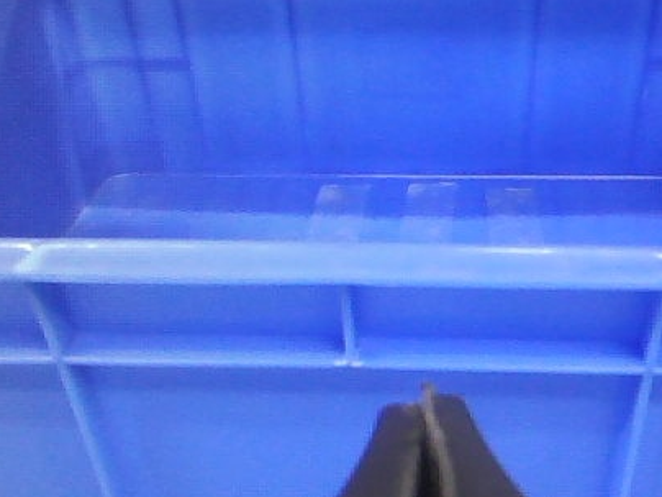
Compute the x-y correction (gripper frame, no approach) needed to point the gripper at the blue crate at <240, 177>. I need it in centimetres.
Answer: Left 11 centimetres, down 7 centimetres
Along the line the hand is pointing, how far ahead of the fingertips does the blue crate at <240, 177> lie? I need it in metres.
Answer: Roughly 0.40 metres
